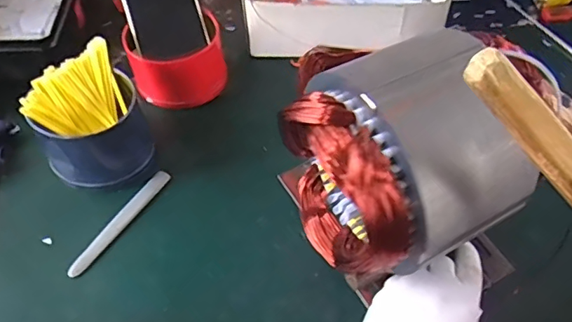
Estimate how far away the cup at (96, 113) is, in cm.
49.3
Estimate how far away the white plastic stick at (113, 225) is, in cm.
48.4
